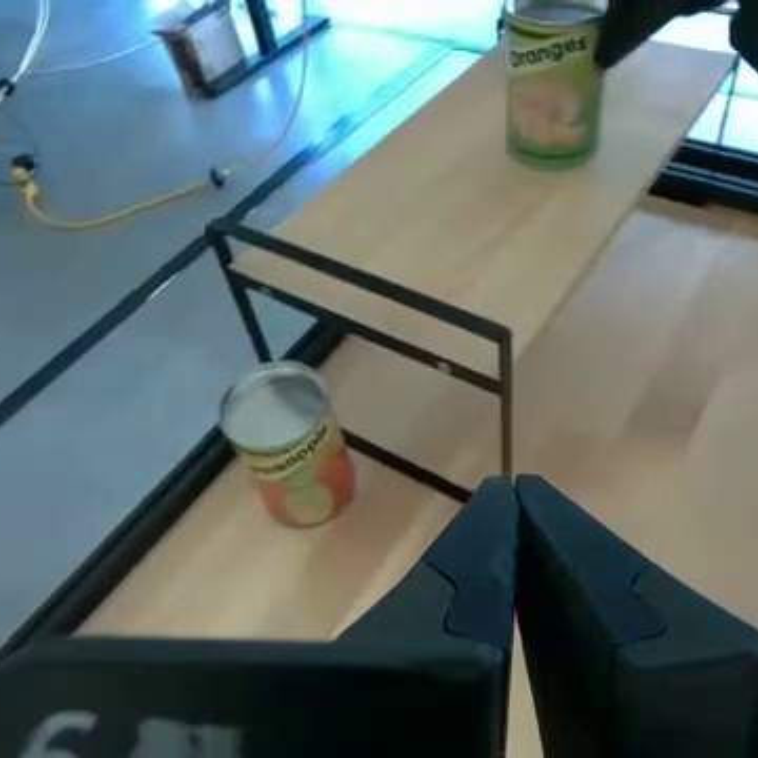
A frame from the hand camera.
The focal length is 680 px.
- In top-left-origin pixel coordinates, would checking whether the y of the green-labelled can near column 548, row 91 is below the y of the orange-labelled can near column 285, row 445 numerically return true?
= yes
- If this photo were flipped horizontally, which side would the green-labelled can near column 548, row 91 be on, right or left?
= left
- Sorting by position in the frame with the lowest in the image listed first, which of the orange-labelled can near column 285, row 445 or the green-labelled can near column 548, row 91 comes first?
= the orange-labelled can
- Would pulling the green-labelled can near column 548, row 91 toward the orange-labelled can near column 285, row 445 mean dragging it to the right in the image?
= no
